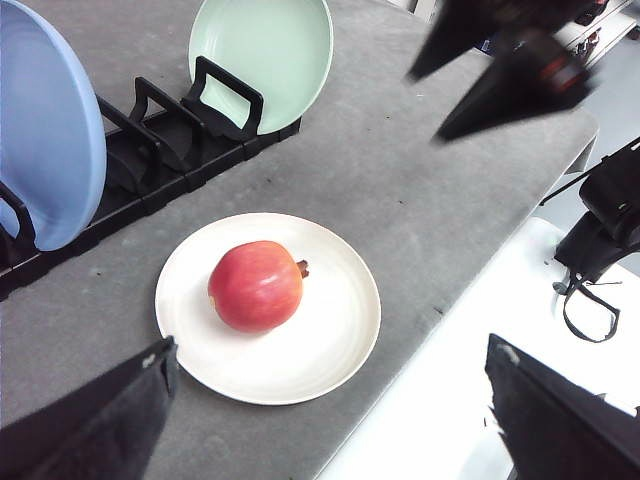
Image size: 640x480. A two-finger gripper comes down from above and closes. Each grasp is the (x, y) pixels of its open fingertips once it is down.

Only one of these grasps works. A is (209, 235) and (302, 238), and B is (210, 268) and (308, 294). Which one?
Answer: B

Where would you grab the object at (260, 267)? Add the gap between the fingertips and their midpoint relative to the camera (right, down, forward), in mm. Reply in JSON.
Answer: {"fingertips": [[204, 281], [306, 295]], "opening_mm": 90, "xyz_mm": [-68, 44, 400]}

